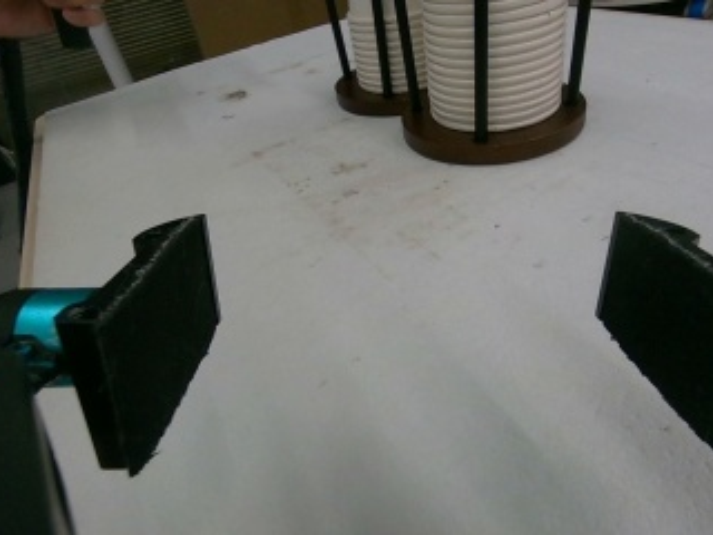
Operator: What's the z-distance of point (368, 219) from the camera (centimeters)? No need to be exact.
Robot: Point (368, 219) sits about 24 cm away.
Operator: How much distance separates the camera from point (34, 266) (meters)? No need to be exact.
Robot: Estimated at 0.26 m.
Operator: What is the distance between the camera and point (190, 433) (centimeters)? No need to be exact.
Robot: Around 16 cm.
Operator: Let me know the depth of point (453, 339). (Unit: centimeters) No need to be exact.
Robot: Approximately 17 cm.
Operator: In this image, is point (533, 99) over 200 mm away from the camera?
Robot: yes
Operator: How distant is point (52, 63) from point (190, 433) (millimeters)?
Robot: They're about 3059 mm apart.
